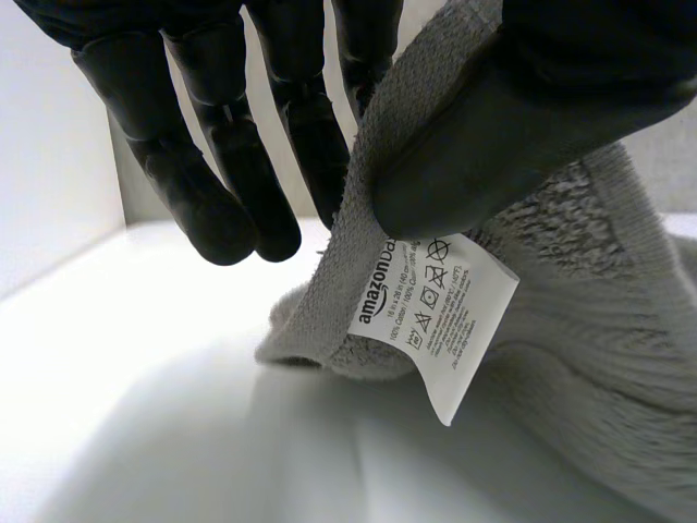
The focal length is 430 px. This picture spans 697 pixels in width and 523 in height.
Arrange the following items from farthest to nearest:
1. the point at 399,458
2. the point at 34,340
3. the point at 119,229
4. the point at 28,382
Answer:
1. the point at 119,229
2. the point at 34,340
3. the point at 28,382
4. the point at 399,458

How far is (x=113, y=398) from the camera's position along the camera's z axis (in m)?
0.248

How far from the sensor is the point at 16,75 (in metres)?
0.421

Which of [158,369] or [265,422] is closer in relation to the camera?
[265,422]

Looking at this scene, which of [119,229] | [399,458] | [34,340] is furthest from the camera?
[119,229]

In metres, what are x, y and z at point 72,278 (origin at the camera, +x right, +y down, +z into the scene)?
(-0.279, 0.013, 0.427)

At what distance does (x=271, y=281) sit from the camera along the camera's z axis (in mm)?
415

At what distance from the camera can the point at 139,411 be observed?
0.778 feet

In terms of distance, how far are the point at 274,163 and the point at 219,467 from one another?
0.495m

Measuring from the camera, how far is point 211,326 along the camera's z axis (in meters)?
0.330

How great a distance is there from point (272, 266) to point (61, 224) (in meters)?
0.249

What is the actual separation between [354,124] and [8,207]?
423mm

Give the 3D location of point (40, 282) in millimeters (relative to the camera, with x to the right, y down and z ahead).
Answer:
(-304, 17, 418)

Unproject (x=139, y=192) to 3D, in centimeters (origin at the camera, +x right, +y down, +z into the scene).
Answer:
(-30.7, -10.7, 62.4)

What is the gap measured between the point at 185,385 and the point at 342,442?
0.347 feet

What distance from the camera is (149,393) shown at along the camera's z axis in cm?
25.1

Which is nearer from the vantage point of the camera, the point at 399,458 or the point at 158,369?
the point at 399,458

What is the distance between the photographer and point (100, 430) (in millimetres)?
223

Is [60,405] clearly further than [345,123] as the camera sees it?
No

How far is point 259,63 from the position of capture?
58.4 centimetres

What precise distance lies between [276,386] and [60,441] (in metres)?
0.113

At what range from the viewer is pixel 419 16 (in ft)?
1.912

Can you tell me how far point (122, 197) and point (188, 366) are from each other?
441 mm
